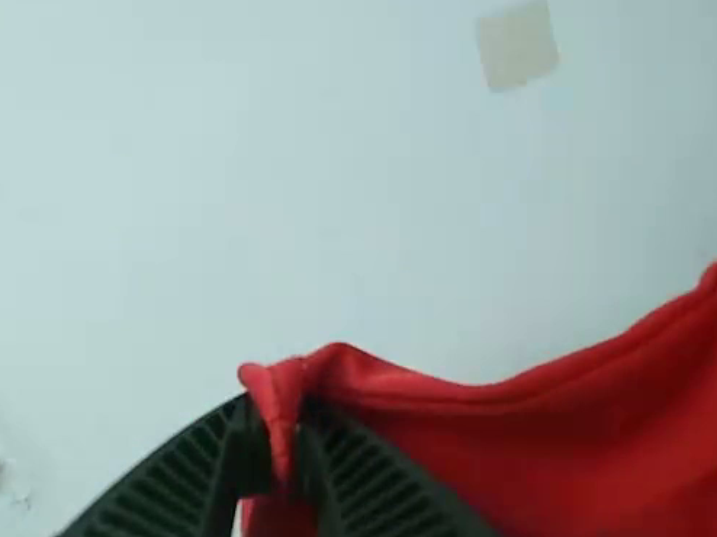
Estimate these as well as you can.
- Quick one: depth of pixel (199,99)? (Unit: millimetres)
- 517 millimetres.
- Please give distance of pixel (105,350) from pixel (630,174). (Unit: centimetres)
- It comes to 46.7 centimetres.
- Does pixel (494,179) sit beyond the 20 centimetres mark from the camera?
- yes
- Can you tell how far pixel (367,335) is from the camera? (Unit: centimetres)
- I'd estimate 57.6 centimetres.
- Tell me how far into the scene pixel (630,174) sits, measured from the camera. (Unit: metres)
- That's 0.568 metres.
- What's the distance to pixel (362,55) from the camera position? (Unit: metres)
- Maybe 0.526 metres.
